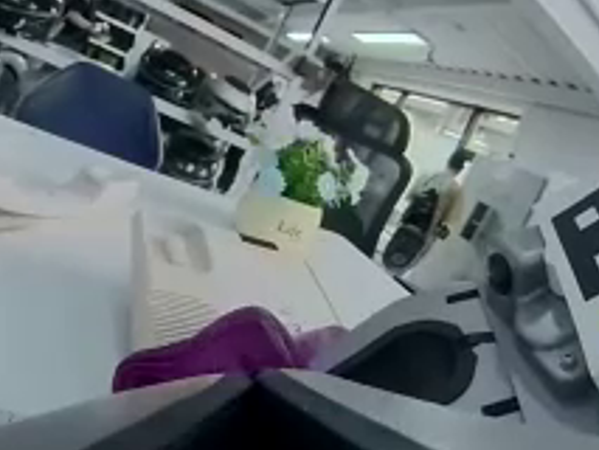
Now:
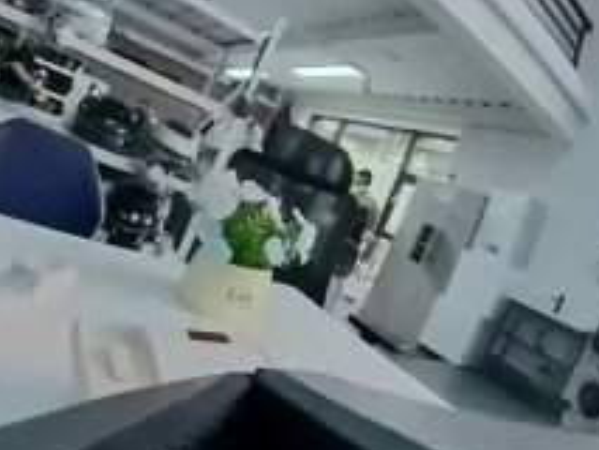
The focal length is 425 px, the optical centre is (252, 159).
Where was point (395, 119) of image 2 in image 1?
[457, 93]
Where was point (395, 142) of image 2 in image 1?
[455, 117]
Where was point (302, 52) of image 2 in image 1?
[365, 17]
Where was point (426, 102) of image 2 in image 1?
[490, 77]
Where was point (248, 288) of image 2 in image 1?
[298, 223]
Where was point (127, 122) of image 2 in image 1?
[188, 75]
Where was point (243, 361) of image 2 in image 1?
[291, 269]
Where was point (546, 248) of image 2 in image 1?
out of view
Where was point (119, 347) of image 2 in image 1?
[177, 239]
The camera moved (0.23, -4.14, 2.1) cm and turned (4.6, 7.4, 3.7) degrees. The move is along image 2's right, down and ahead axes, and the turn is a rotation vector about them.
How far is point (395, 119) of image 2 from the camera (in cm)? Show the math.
Match in image 1: (457, 93)
Lens distortion: too large to triangulate
Depth ~ 520.4 cm
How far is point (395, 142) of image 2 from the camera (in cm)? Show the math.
Match in image 1: (455, 117)
Lens distortion: too large to triangulate
Depth ~ 523.7 cm
